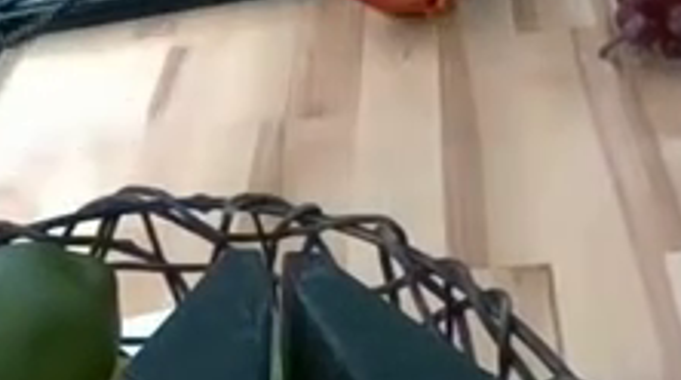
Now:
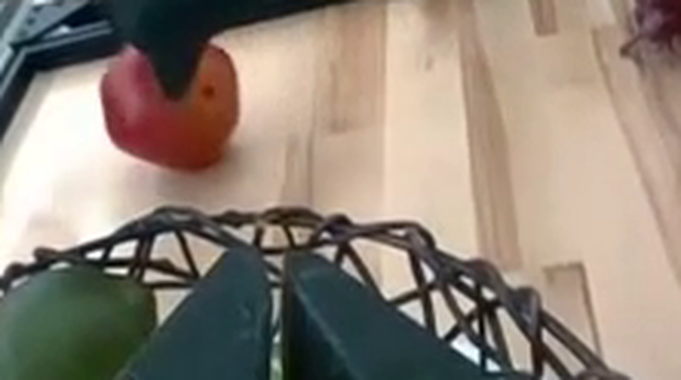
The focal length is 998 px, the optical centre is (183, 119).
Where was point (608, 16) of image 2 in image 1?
[589, 17]
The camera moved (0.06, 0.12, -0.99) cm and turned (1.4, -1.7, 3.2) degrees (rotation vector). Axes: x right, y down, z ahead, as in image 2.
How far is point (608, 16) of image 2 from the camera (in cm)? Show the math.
Match in image 1: (589, 17)
Lens distortion: small
With the camera's turn undone = (589, 17) rotated by (-1.4, 1.7, -3.2) degrees = (617, 17)
Parallax in x = 617 − 608 = 9 px, too small to triangulate
Estimated depth ≈ 55.4 cm
